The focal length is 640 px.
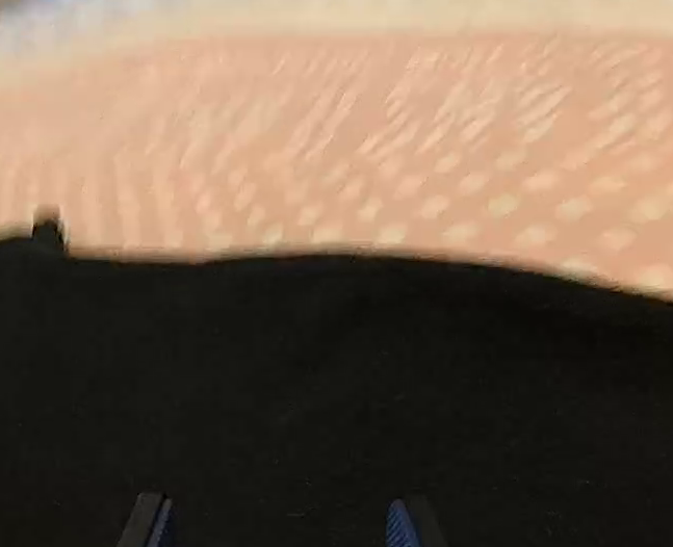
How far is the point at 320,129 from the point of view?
299 mm

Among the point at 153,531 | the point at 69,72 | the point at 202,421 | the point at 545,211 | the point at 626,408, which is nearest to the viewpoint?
the point at 153,531

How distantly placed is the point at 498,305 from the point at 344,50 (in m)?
0.244

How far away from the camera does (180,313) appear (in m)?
0.205

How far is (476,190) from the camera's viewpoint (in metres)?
0.226

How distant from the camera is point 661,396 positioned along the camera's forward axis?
0.142 meters

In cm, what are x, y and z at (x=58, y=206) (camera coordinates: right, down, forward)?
(-14.5, -3.8, 31.3)

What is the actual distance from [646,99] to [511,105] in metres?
0.062

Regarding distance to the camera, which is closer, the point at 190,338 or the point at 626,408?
the point at 626,408

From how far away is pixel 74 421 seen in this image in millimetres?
185

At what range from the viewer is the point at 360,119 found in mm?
296

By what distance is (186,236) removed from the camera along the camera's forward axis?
26.2 cm

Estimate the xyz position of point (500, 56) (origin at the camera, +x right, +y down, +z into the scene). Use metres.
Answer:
(0.087, -0.115, 0.317)

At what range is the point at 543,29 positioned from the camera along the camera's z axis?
13.24 inches

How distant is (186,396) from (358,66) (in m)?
0.232

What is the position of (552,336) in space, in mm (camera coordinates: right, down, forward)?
(57, 16, 162)

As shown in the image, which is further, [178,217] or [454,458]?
[178,217]

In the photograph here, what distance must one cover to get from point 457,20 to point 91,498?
33.6 centimetres

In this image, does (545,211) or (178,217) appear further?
(178,217)

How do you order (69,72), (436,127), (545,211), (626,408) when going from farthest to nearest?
(69,72) > (436,127) > (545,211) > (626,408)

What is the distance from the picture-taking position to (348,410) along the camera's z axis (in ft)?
0.536

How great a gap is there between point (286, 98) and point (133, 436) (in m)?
0.217

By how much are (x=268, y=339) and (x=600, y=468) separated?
0.100 meters
